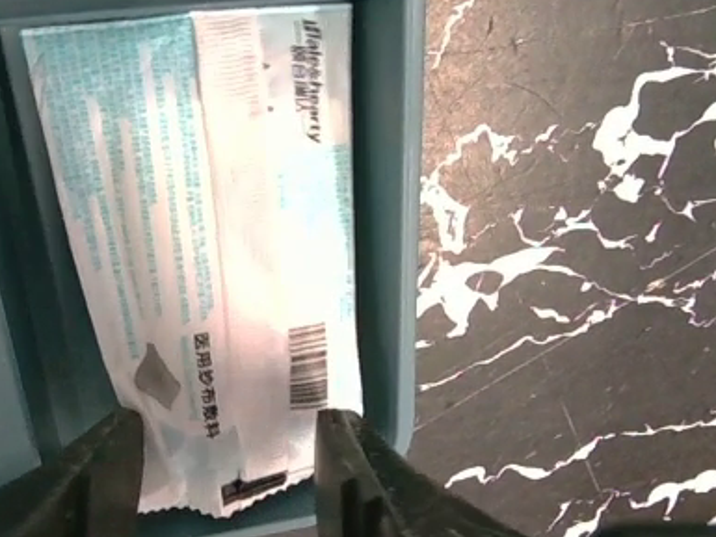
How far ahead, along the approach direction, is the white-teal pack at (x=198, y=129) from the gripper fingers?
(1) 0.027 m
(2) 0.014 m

1

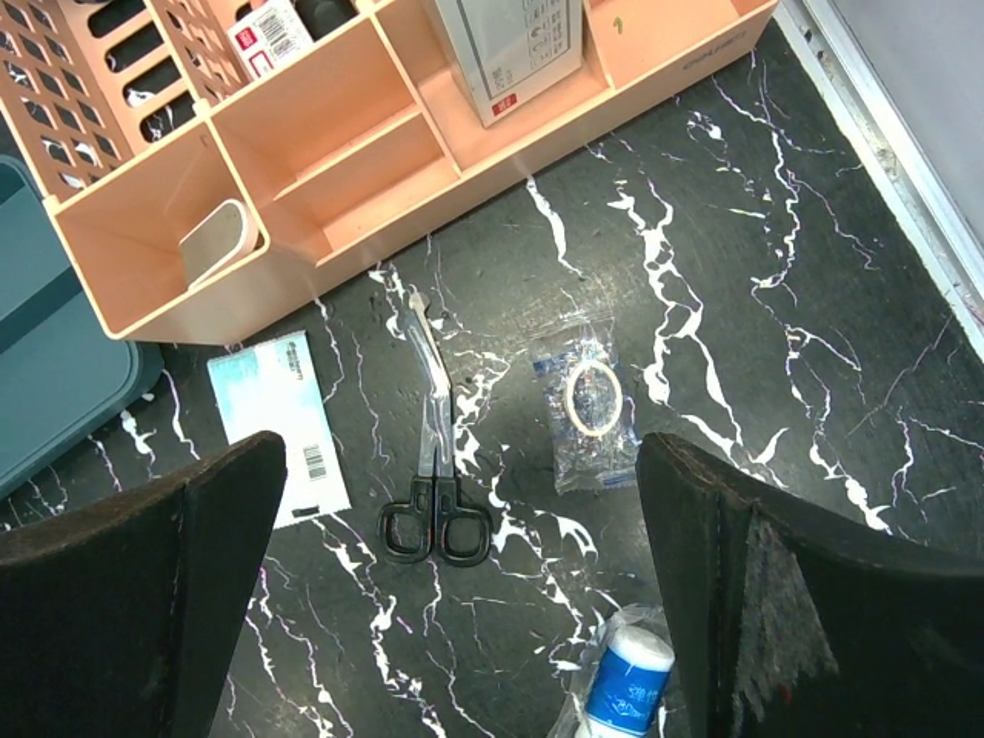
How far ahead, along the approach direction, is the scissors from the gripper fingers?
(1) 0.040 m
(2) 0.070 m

2

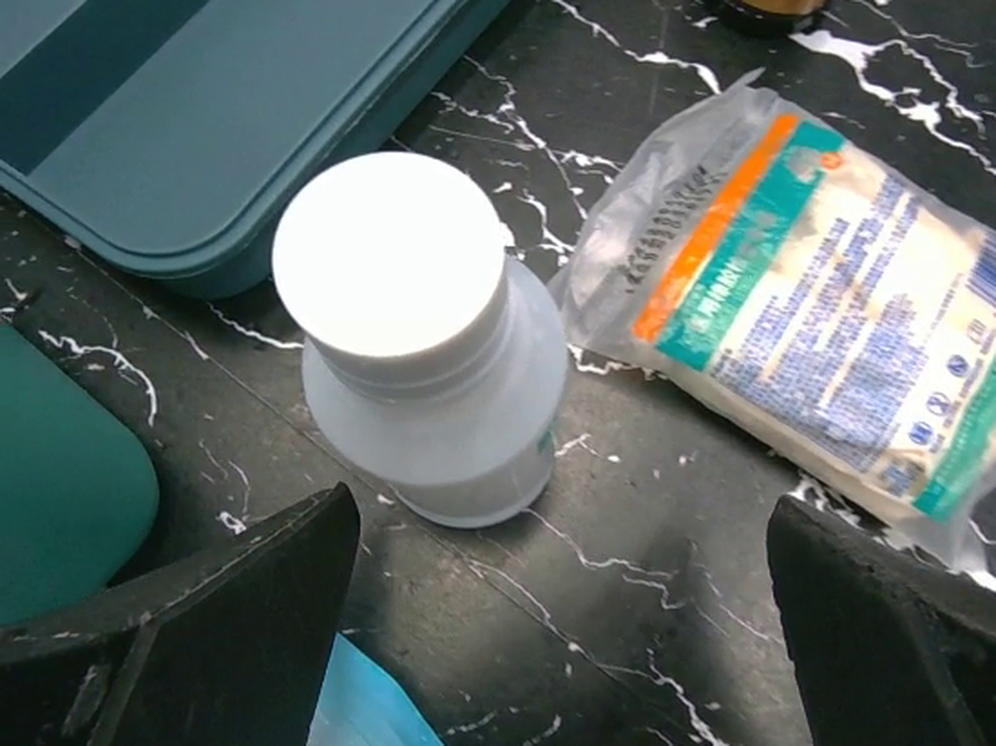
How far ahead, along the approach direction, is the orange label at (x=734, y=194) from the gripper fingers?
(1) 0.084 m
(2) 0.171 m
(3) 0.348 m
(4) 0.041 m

1

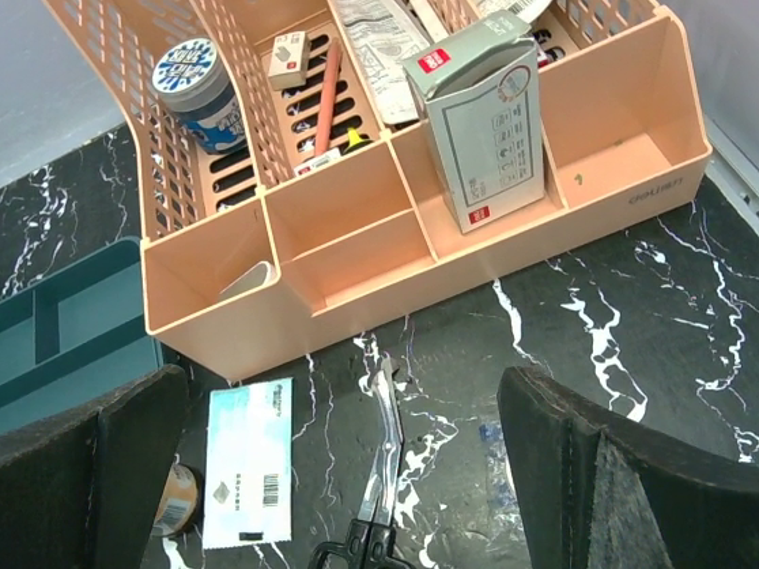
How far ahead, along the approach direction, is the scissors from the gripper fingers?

0.006 m

